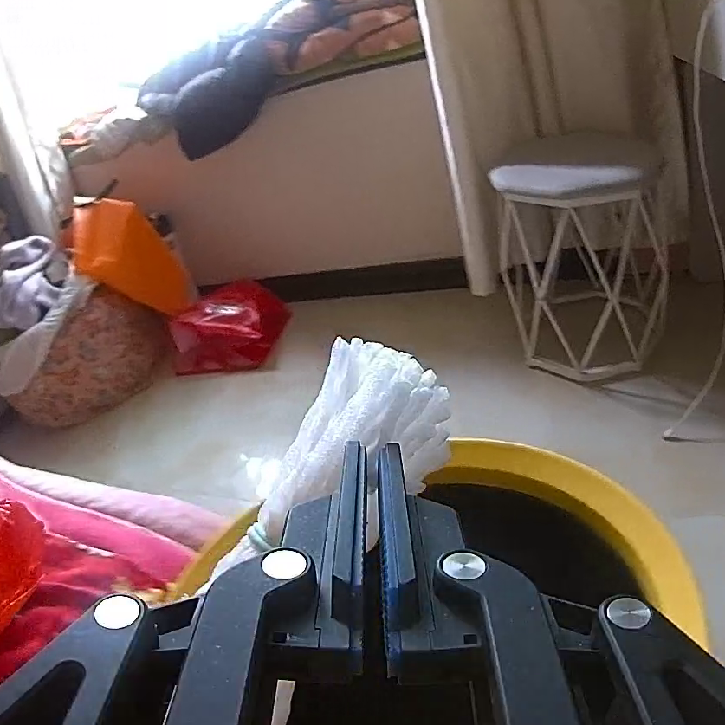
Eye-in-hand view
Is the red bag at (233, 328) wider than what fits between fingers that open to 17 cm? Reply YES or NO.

YES.

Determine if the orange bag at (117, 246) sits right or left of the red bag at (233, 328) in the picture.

Left.

